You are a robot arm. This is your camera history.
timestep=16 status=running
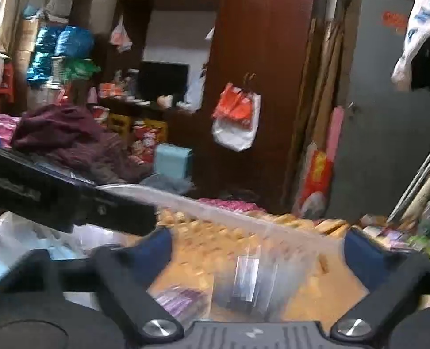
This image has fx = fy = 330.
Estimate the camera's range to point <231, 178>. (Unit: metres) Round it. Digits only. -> 2.6
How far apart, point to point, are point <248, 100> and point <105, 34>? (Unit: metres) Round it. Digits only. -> 1.7
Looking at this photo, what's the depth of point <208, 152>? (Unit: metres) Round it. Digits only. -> 2.6
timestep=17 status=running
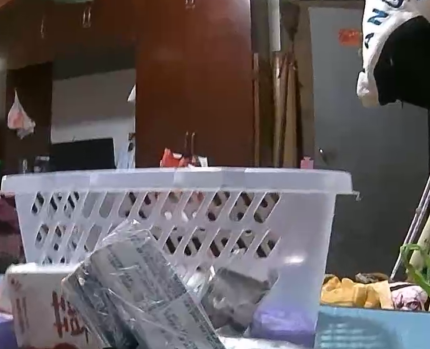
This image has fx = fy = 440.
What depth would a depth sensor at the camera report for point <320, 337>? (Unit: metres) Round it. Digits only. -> 0.3
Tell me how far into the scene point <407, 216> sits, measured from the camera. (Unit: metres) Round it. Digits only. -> 2.6
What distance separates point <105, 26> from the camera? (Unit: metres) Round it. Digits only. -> 2.9
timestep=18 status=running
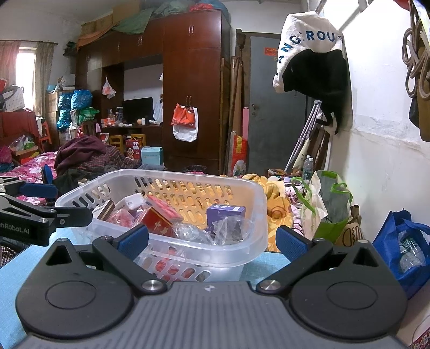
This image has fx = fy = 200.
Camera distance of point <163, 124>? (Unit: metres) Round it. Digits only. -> 2.5
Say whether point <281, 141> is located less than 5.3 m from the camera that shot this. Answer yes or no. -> yes
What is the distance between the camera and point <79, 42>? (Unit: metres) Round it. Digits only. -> 2.3
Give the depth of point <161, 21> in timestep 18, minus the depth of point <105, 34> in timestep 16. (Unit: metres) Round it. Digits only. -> -1.0
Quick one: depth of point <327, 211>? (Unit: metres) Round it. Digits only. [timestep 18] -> 0.6
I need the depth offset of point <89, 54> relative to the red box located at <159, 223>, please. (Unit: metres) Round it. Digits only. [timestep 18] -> 2.2
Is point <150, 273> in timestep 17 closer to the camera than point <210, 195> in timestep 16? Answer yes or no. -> yes
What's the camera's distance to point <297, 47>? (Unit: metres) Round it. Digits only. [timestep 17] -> 2.9
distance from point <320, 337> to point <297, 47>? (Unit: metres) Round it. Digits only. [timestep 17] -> 2.8
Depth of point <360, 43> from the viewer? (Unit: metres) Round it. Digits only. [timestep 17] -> 2.6
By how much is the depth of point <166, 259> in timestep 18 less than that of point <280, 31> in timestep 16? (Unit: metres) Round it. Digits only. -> 2.0
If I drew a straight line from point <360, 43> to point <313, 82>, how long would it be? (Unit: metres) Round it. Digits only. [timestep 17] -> 0.4
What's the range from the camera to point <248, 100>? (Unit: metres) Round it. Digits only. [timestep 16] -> 2.3
